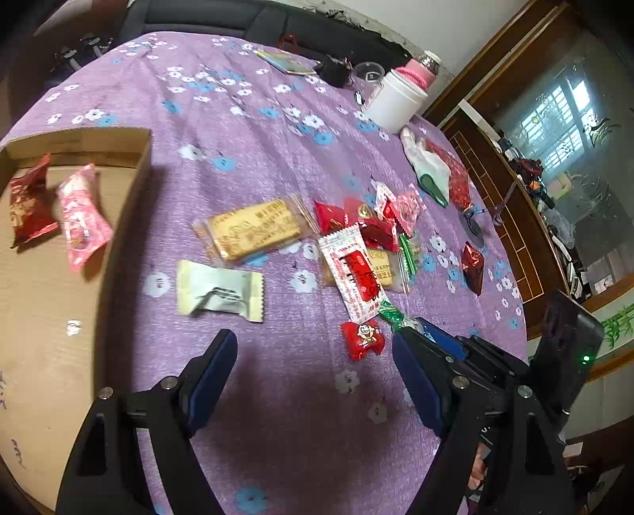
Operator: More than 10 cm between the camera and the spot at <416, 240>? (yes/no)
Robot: yes
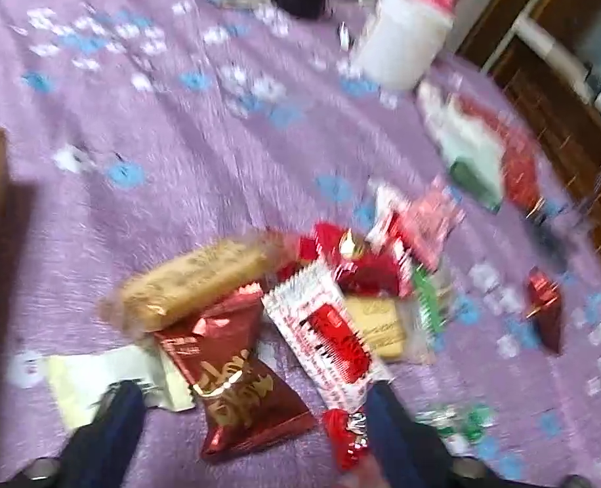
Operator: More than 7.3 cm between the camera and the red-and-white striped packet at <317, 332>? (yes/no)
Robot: yes
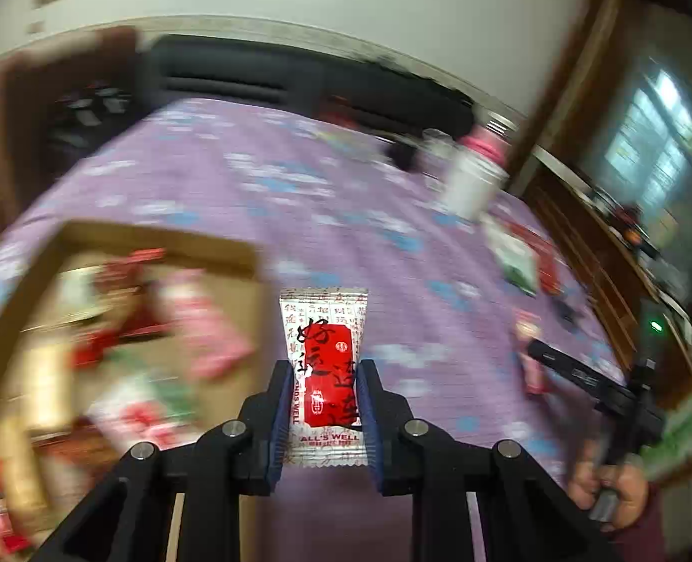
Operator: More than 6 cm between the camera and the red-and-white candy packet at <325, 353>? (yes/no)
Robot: yes
